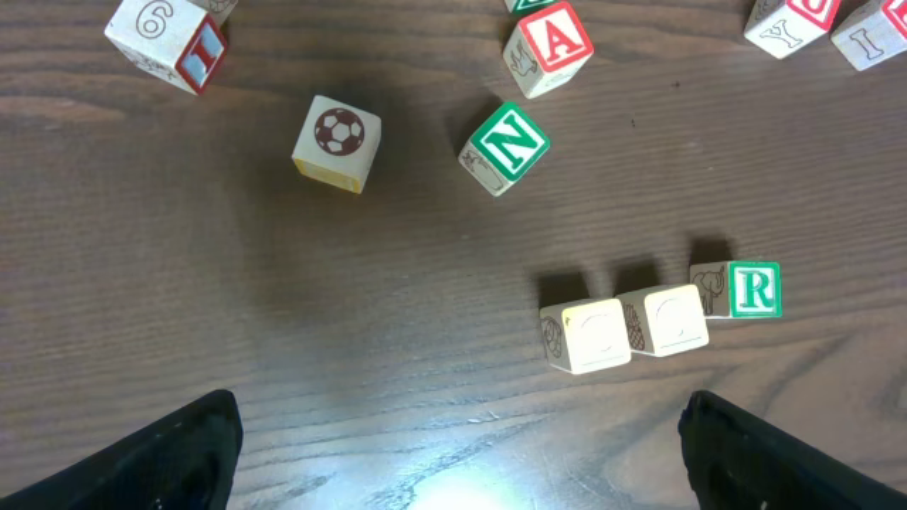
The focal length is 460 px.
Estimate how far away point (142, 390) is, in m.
0.202
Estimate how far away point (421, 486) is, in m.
0.219
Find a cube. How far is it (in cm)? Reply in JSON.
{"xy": [549, 48], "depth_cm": 21.9}
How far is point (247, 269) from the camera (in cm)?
21.5
